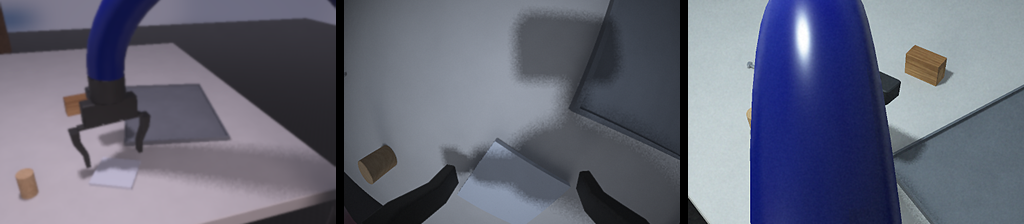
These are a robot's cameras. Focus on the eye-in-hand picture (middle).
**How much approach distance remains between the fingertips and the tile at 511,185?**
Something like 0.5 inches.

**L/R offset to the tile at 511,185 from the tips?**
Close to 0.2 inches left.

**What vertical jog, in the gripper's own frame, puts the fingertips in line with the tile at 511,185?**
Moving 0.6 inches down aligns it.

